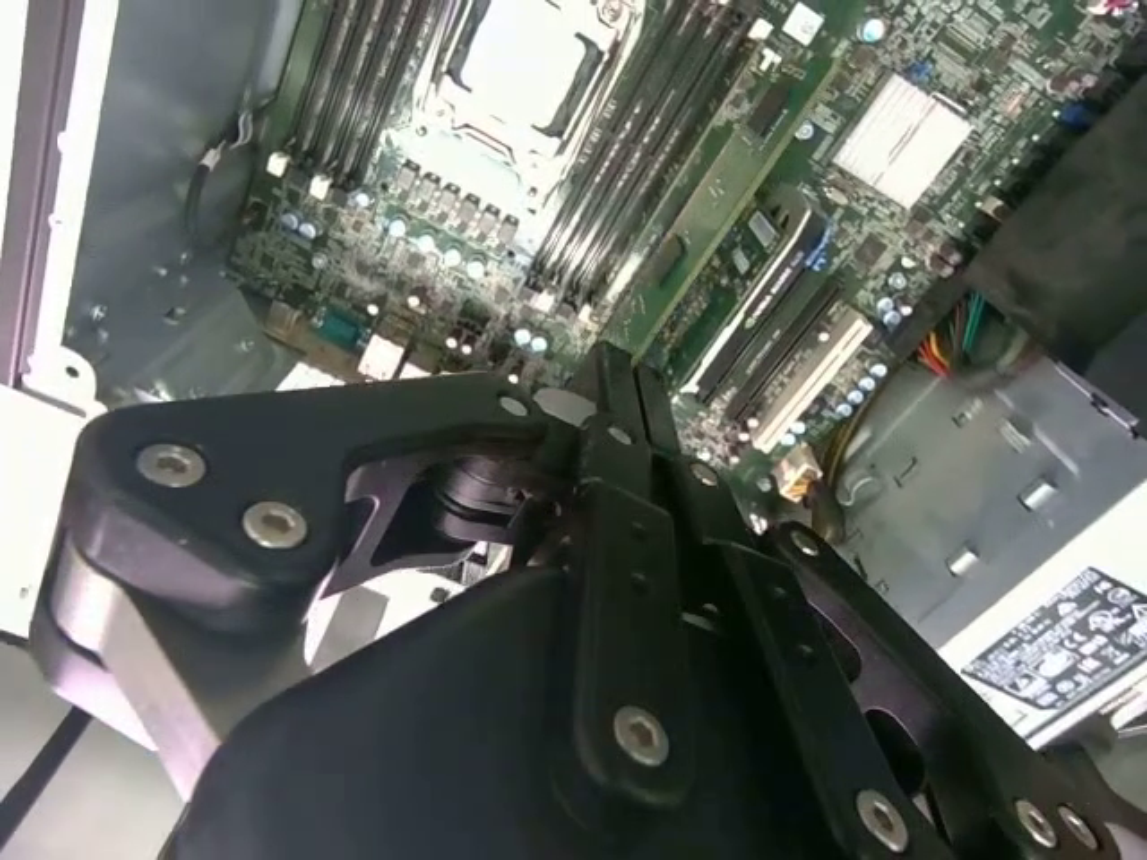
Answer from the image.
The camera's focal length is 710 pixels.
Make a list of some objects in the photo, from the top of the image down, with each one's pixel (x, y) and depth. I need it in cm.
1. green motherboard: [728, 99]; 30.6 cm
2. colored wire bundle: [945, 350]; 32.7 cm

